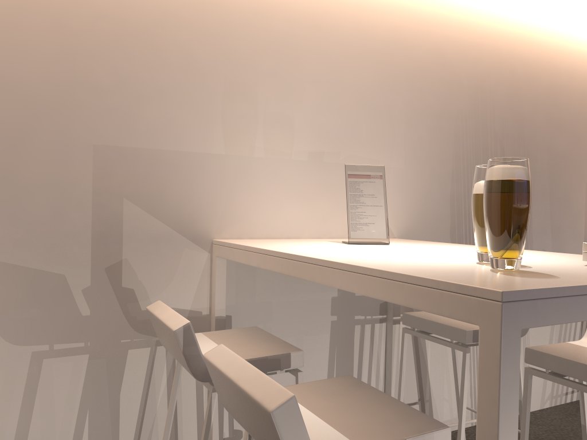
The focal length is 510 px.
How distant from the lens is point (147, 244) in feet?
6.74

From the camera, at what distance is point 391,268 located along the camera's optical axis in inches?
45.8

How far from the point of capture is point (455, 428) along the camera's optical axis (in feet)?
9.44

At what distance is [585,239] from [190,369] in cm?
295

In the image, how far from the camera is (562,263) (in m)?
1.41

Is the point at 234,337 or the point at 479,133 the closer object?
the point at 234,337

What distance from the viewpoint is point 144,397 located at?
2.06m

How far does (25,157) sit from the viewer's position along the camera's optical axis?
1843mm

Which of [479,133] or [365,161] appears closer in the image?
[365,161]

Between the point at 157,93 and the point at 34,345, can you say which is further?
the point at 157,93

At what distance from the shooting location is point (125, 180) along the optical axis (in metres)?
2.01

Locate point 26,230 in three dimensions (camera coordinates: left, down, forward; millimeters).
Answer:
(971, 39, 1850)

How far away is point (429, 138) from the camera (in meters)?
2.73

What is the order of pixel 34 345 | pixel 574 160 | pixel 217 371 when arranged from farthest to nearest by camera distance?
pixel 574 160 > pixel 34 345 > pixel 217 371

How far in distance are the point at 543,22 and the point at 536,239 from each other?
4.43 ft

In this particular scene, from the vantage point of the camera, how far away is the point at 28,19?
6.02 feet

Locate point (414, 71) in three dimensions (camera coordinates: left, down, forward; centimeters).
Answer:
(-64, -78, 268)

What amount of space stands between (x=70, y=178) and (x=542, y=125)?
2725 millimetres

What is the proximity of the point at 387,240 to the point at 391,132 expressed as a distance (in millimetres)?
773

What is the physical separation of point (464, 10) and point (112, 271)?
2.31 metres

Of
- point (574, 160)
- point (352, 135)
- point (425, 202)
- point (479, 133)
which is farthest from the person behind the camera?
point (574, 160)

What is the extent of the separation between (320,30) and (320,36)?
0.03 metres

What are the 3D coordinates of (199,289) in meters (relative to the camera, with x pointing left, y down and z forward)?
(0.40, 0.29, 2.16)
